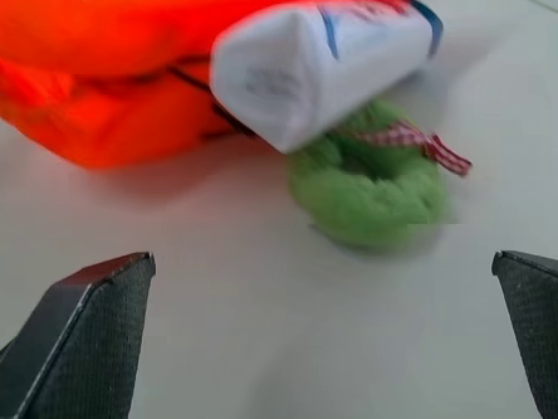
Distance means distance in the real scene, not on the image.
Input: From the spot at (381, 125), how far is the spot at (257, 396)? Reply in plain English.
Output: Best guess: 11.2 centimetres.
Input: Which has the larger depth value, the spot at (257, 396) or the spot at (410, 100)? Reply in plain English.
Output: The farther one is the spot at (410, 100).
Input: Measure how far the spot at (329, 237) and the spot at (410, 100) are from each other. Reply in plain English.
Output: 8.7 centimetres or so.
